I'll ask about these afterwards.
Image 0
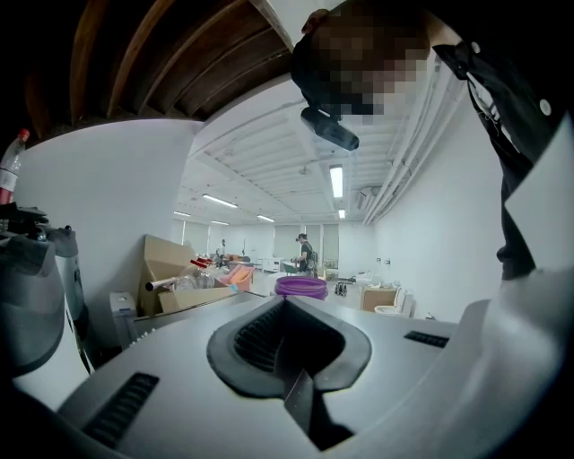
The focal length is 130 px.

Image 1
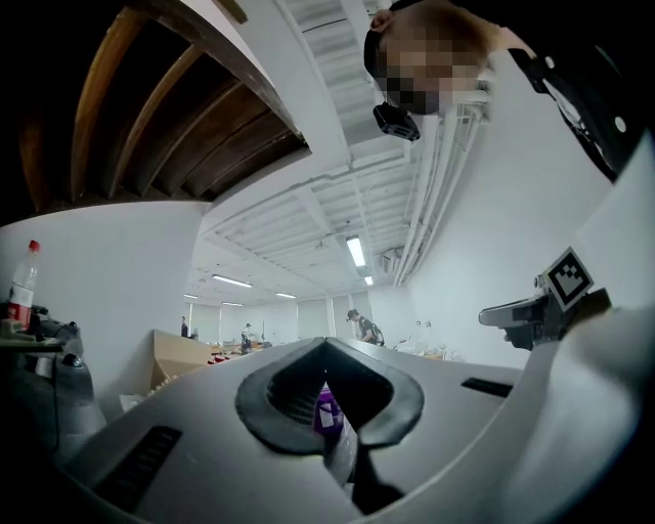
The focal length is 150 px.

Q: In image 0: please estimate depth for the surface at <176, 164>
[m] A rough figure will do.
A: 1.1 m
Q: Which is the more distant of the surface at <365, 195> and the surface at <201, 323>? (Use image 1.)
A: the surface at <201, 323>
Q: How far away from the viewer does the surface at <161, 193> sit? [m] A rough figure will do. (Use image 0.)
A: 1.0 m
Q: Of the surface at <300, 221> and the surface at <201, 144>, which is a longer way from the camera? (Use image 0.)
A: the surface at <300, 221>
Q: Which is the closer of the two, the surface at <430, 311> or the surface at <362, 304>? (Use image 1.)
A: the surface at <430, 311>
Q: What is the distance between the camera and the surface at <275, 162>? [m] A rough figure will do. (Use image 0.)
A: 2.3 m
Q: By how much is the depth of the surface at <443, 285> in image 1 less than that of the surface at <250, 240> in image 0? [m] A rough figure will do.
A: 2.7 m
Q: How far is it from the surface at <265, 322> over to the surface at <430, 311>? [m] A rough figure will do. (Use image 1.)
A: 4.7 m
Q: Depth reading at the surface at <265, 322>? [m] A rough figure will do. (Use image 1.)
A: 4.7 m
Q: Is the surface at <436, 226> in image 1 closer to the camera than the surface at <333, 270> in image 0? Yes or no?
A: yes
